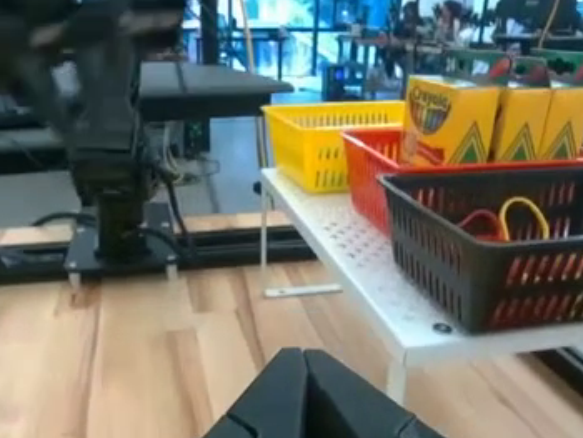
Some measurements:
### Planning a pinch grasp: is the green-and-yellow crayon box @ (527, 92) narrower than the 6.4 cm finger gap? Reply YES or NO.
YES.

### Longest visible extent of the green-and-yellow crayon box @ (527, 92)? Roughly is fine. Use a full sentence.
At its longest, the green-and-yellow crayon box @ (527, 92) measures roughly 6 cm.

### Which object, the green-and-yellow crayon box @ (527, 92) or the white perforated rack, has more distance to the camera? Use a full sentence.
Between the green-and-yellow crayon box @ (527, 92) and the white perforated rack, the one lying at greater depth is the green-and-yellow crayon box.

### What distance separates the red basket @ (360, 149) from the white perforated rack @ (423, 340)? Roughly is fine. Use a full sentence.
The segment joining the red basket @ (360, 149) and the white perforated rack @ (423, 340) has a length of 17 cm.

